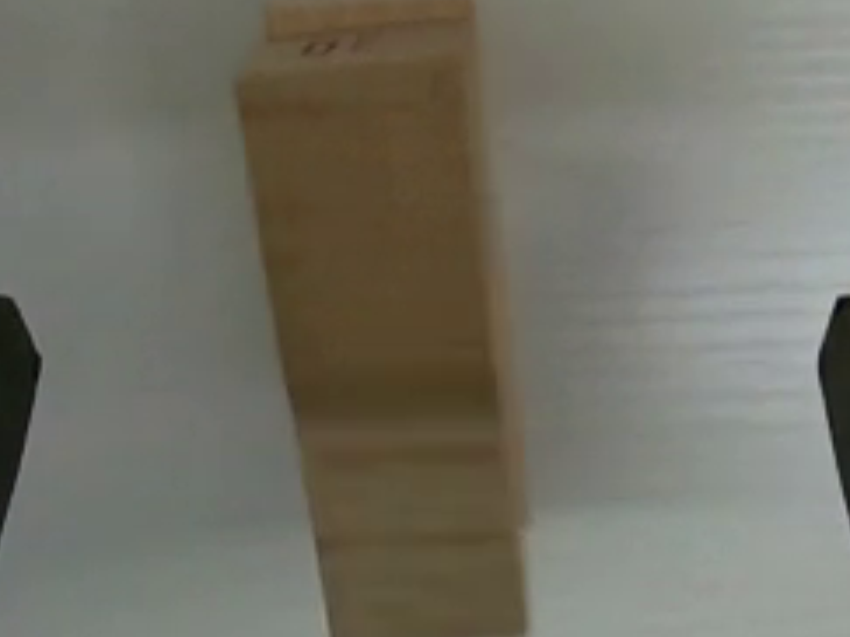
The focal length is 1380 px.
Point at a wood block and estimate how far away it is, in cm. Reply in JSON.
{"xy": [393, 596], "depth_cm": 15.9}
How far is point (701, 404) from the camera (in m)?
0.203
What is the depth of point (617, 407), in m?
0.203
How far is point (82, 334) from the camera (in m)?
0.200
